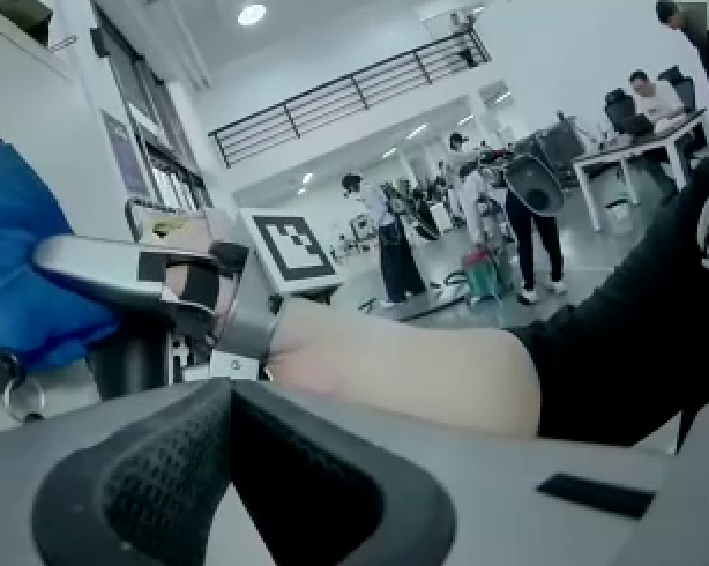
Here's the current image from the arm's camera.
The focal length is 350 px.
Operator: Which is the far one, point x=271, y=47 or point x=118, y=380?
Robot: point x=271, y=47
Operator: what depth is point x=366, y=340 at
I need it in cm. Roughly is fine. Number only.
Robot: 24
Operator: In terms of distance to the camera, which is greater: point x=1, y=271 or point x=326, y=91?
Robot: point x=326, y=91
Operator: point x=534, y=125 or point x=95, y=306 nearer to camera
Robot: point x=95, y=306
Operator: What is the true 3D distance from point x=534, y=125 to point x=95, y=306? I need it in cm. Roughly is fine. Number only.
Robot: 732
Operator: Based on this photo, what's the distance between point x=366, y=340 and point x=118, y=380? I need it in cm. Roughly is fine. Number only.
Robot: 16
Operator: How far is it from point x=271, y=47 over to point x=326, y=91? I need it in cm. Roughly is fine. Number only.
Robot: 123
